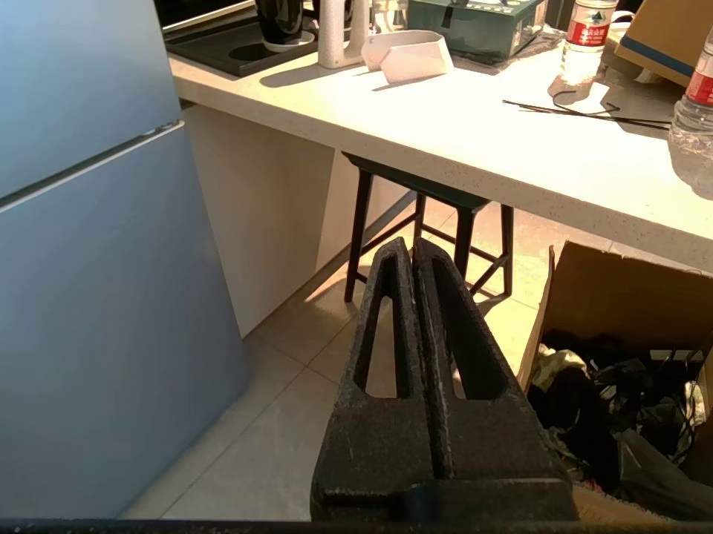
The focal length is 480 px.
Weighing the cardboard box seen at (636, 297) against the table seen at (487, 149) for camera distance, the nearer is the table.
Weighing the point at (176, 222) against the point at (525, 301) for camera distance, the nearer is the point at (176, 222).
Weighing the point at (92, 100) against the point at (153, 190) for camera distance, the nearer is the point at (92, 100).
